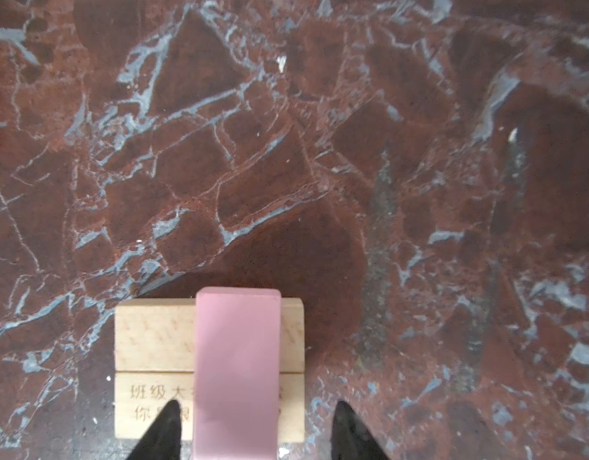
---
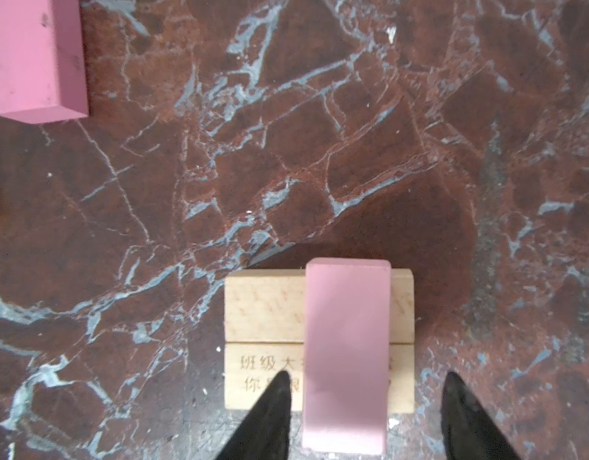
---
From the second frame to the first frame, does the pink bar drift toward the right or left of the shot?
left

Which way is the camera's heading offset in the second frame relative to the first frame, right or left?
left

